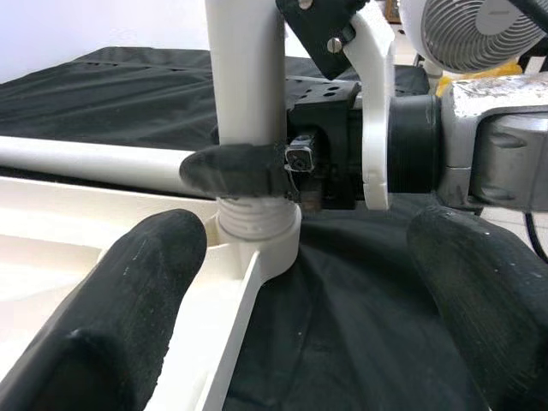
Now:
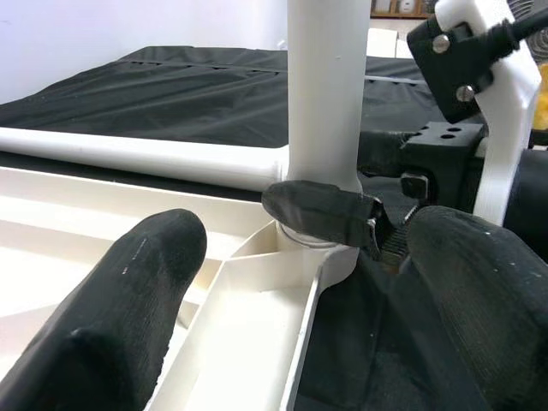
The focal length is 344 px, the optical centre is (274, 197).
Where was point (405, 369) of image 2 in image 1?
[328, 365]
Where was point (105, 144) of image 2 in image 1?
[47, 148]
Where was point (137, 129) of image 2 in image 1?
[85, 133]
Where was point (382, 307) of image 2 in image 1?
[313, 306]
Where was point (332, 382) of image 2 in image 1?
[258, 380]
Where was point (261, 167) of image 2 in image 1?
hidden
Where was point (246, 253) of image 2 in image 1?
hidden
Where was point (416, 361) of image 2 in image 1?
[340, 357]
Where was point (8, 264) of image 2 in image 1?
out of view
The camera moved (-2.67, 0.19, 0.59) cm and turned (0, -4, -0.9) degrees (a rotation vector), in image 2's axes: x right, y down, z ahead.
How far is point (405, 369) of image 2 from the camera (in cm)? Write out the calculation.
Match in image 1: (328, 365)
Lens distortion: small
With the camera's turn undone = (328, 365) rotated by (0, 4, 0.9) degrees = (350, 368)
Disparity in x = 350 − 405 = -55 px
Pixels from centre = 350 − 274 = 76 px
Depth = (focal length × move right − pixels from centre × move ahead) / disparity = (344 × (-2.67) − 76 × 0.59) / (-55) = (-918.48 − 44.84) / (-55) = -963.32 / (-55) = 17.5 cm
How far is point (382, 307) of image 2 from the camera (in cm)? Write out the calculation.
Match in image 1: (313, 306)
Lens distortion: small
With the camera's turn undone = (313, 306) rotated by (0, 4, 0.9) degrees = (336, 308)
Disparity in x = 336 − 382 = -46 px
Pixels from centre = 336 − 274 = 62 px
Depth = (focal length × move right − pixels from centre × move ahead) / disparity = (344 × (-2.67) − 62 × 0.59) / (-46) = (-918.48 − 36.58) / (-46) = -955.06 / (-46) = 20.8 cm
